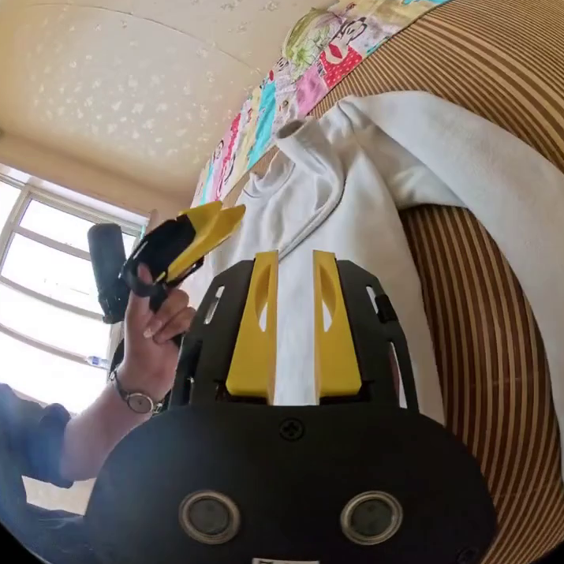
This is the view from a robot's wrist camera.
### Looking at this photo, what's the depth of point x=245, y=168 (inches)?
Around 25.9 inches

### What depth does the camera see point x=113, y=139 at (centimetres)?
Around 125.8 centimetres

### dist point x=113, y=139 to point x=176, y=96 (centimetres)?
Around 75.6 centimetres

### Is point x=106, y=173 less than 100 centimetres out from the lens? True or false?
False

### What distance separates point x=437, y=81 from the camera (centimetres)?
Around 15.2 centimetres

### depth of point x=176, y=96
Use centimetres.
Around 100.3 centimetres

